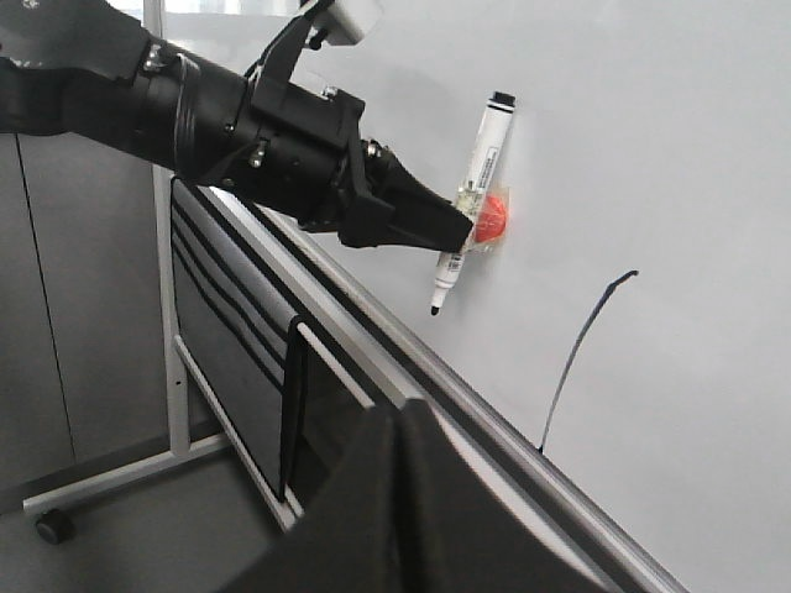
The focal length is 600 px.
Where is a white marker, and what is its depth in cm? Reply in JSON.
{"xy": [498, 114], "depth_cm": 33.7}
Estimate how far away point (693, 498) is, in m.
0.292
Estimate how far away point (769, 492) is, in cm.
26.1
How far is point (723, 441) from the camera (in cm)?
27.3
